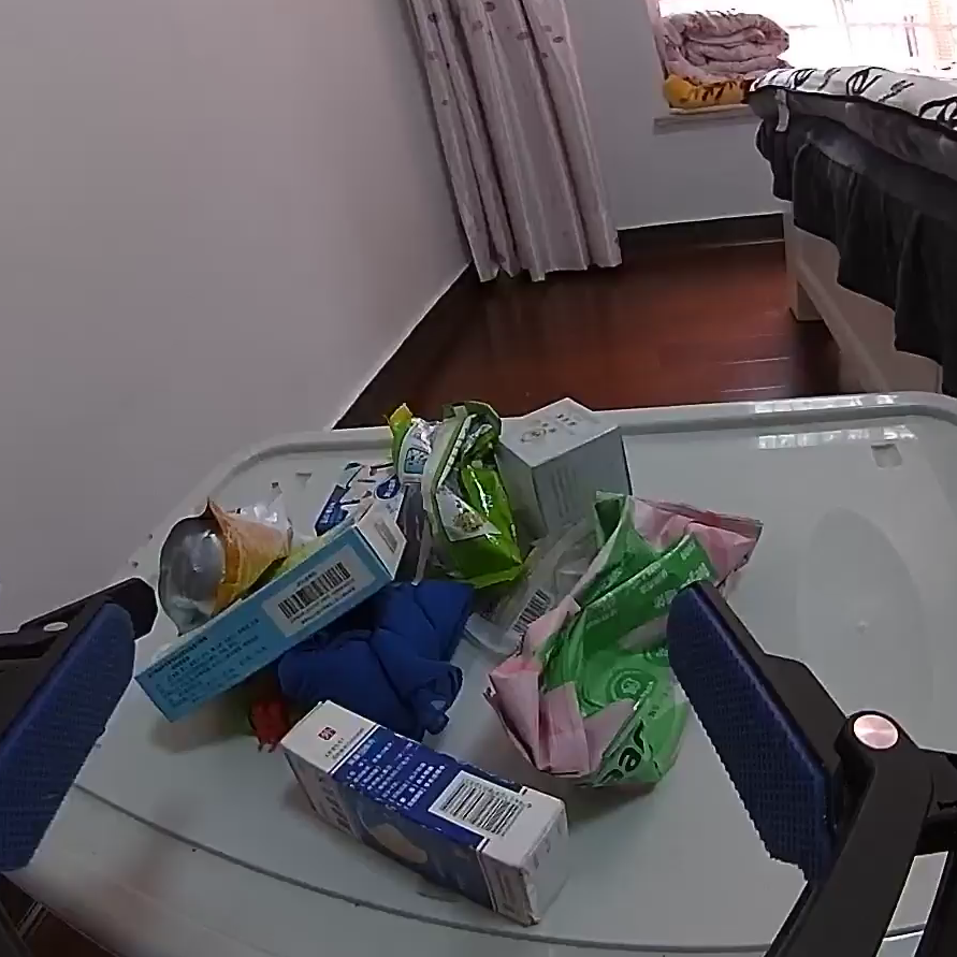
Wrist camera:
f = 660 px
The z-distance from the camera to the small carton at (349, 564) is 11 in.
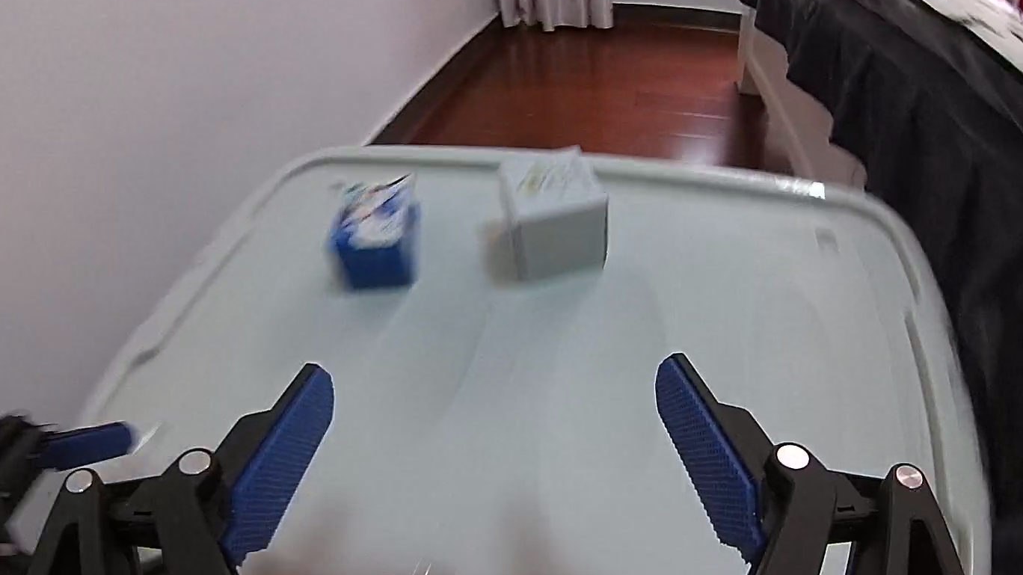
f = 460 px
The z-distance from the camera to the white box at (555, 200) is 11 in.
